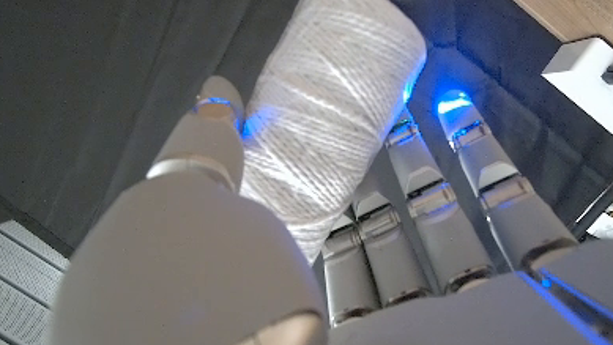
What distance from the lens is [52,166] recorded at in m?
0.763

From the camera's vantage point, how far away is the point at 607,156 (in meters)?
0.563

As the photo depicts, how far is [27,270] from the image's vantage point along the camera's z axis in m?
1.558

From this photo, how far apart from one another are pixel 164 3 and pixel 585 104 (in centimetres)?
67.0

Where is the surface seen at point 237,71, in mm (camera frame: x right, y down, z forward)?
(-122, -162, 648)

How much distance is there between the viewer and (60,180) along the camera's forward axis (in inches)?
30.16

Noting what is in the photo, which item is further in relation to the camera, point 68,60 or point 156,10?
point 68,60

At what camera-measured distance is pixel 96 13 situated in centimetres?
67.3

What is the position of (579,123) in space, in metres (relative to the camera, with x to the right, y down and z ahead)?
(0.439, -0.071, 0.553)

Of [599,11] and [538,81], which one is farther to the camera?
[538,81]

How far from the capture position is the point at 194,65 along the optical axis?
66.0 centimetres

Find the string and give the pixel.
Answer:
(326, 96)

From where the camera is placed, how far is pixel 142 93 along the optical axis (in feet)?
2.266

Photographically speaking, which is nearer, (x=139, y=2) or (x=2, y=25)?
(x=139, y=2)

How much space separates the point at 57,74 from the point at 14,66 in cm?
9.4

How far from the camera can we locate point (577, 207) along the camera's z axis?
585mm

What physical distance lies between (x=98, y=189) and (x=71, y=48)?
253 mm

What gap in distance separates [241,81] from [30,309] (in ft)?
4.680
